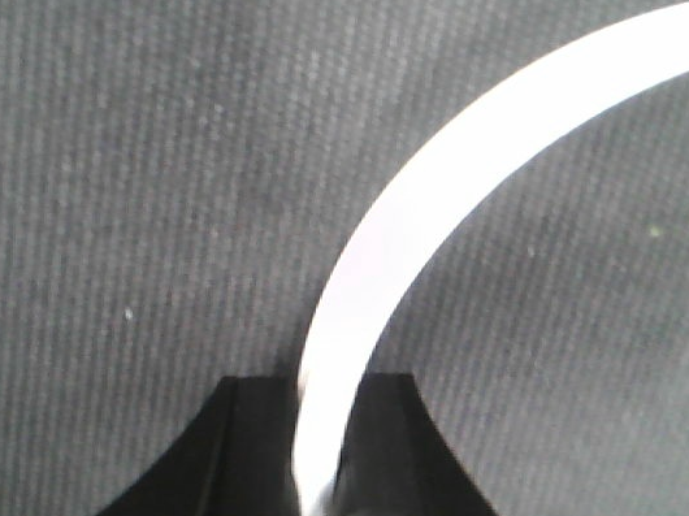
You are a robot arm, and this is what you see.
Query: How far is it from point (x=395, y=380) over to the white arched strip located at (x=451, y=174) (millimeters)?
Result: The estimated distance from the white arched strip located at (x=451, y=174) to point (x=395, y=380) is 34 millimeters.
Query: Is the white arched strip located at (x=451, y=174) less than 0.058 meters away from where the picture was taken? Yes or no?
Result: no
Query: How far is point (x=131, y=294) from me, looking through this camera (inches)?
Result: From the viewpoint of this photo, point (x=131, y=294) is 4.6 inches away.
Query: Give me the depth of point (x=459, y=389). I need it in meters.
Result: Seen from the camera, point (x=459, y=389) lies at a depth of 0.119 meters.
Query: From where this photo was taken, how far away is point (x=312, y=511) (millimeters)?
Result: Point (x=312, y=511) is at a depth of 100 millimeters.
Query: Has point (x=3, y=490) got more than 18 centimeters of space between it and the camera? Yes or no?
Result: no
